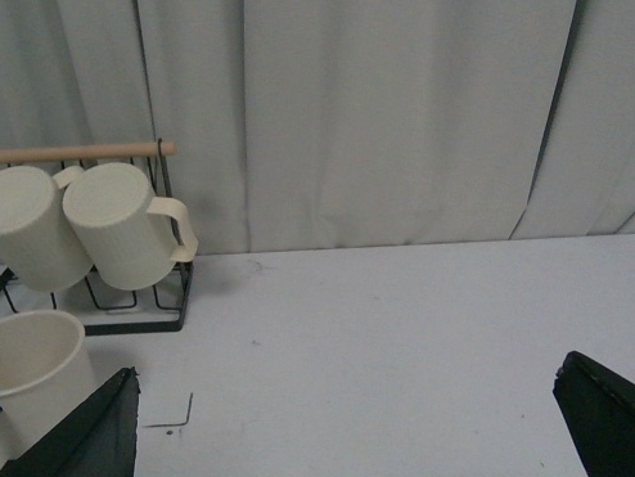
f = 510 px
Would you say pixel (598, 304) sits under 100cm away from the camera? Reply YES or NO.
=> YES
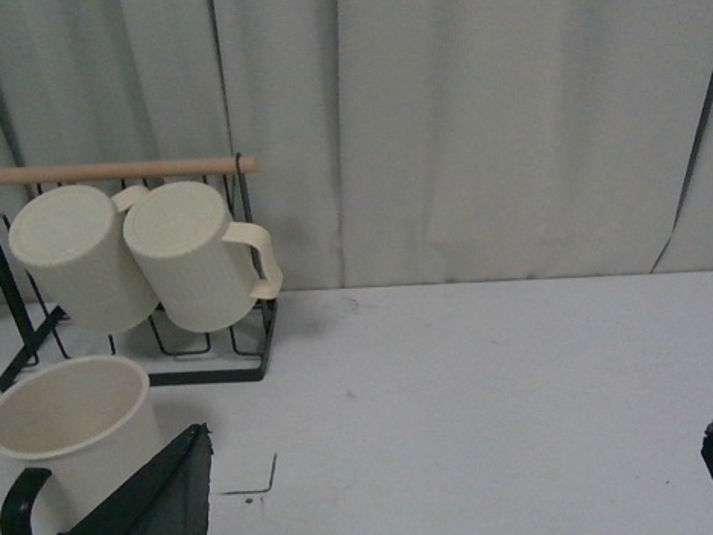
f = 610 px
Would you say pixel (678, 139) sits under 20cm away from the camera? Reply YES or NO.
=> NO
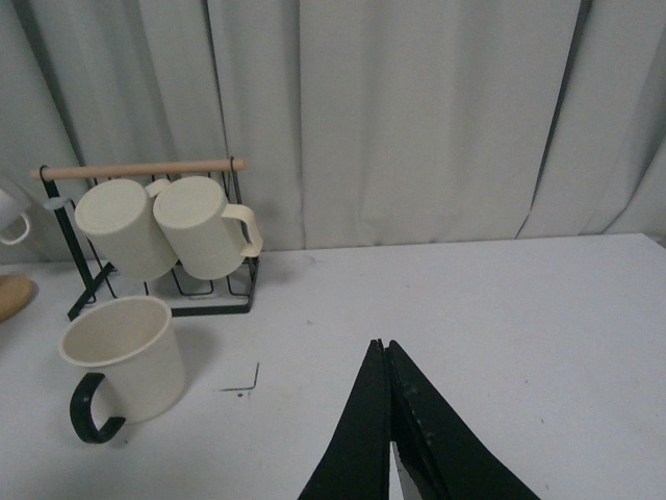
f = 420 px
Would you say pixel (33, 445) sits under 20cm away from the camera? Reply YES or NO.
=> NO
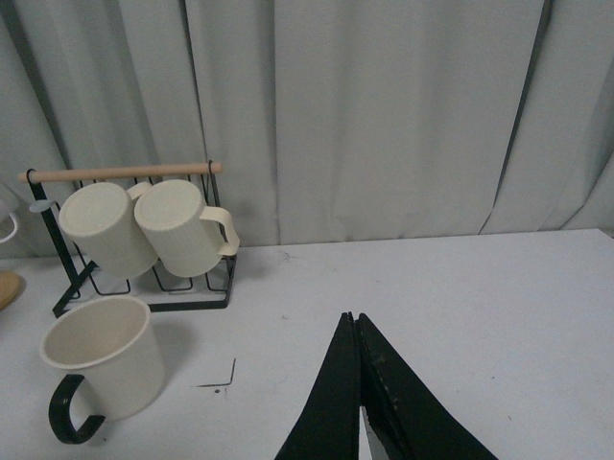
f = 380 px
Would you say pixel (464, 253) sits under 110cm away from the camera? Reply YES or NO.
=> YES
